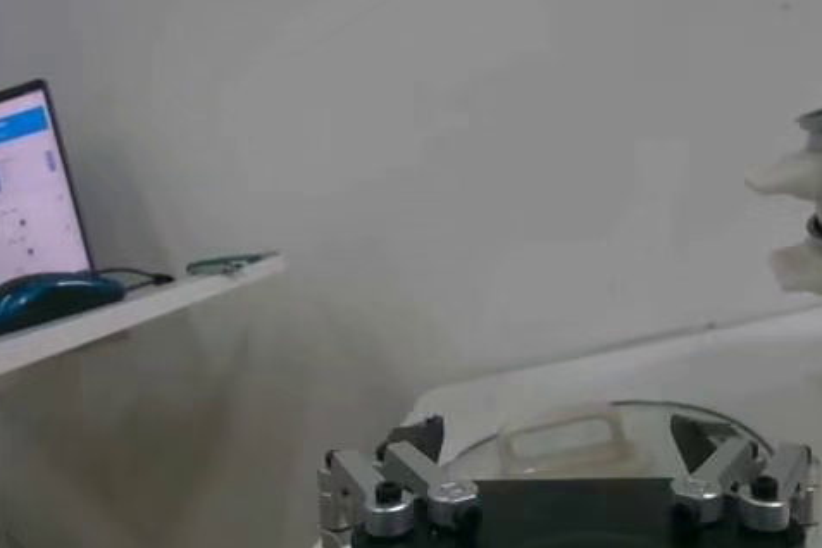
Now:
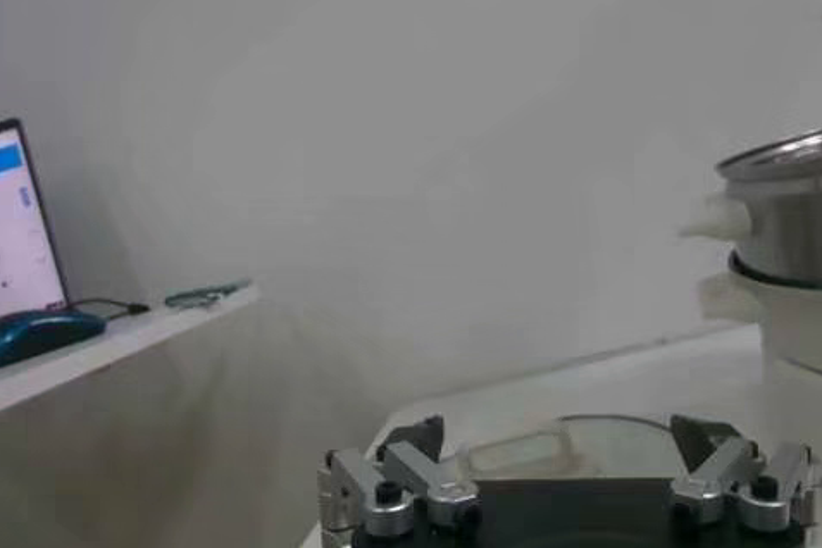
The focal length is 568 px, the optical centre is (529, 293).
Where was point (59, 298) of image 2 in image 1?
[84, 267]
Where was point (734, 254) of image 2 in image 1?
[815, 219]
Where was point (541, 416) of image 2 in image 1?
[582, 400]
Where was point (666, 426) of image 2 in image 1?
[723, 414]
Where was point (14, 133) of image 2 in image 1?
[40, 94]
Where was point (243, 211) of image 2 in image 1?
[271, 179]
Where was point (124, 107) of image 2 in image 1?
[151, 69]
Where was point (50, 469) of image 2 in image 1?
[79, 441]
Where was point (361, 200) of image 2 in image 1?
[392, 168]
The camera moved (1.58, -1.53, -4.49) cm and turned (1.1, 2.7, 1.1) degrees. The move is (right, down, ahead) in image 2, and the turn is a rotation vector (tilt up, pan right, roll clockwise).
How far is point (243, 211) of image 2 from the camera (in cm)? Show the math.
In image 1: (271, 179)
Lens distortion: small
Without the rotation = (271, 179) rotated by (-1.1, -2.7, -1.1) degrees = (237, 193)
Parallax in y = 193 − 211 = -18 px
Pixels from centre = 193 − 293 = -100 px
Depth = (focal length × move down − pixels from centre × move ahead) / parallax = (568 × (-1.53) − (-100) × (-4.49)) / (-18) = (-869.04 − 449) / (-18) = -1318.04 / (-18) = 73.2 cm
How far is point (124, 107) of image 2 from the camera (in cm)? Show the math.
In image 1: (151, 69)
Lens distortion: small
Without the rotation = (151, 69) rotated by (-1.1, -2.7, -1.1) degrees = (110, 82)
Parallax in y = 82 − 107 = -25 px
Pixels from centre = 82 − 293 = -211 px
Depth = (focal length × move down − pixels from centre × move ahead) / parallax = (568 × (-1.53) − (-211) × (-4.49)) / (-25) = (-869.04 − 947.39) / (-25) = -1816.43 / (-25) = 72.7 cm
